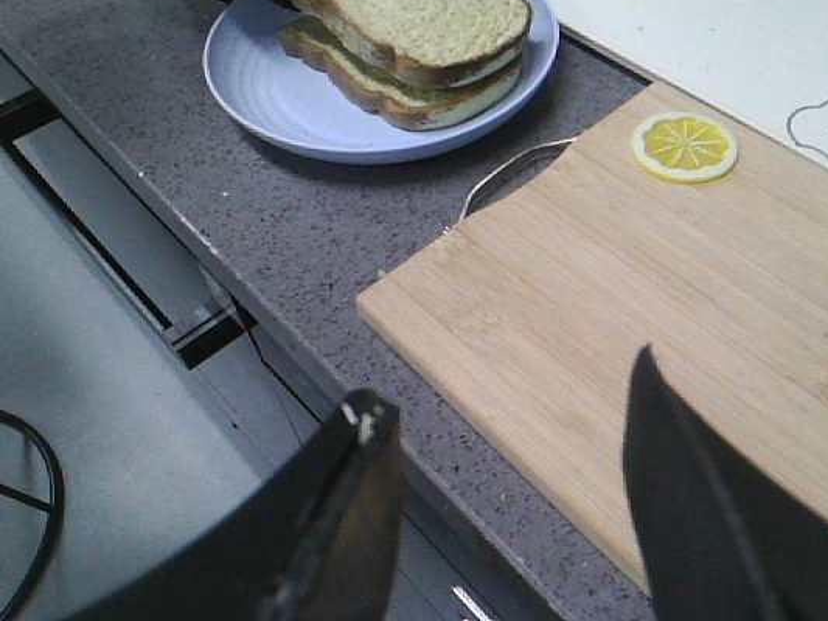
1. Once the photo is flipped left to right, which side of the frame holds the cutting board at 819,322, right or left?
left
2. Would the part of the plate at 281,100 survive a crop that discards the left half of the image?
no
